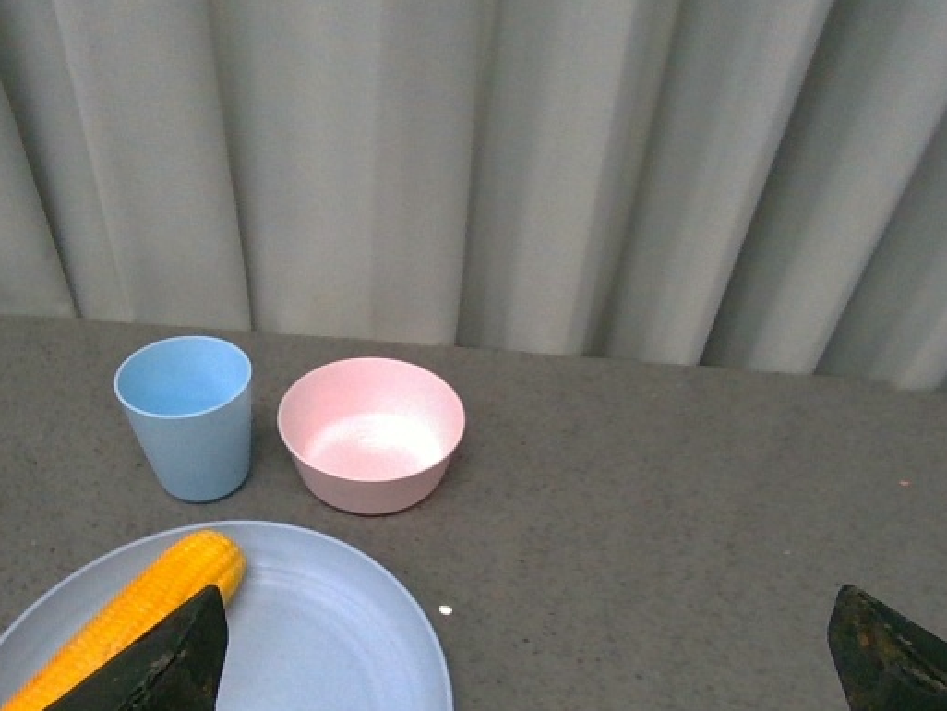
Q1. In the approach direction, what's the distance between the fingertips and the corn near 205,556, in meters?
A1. 0.222 meters

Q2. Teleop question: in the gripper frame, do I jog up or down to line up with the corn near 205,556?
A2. down

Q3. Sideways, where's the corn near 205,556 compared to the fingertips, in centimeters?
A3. left: 13.8 centimeters

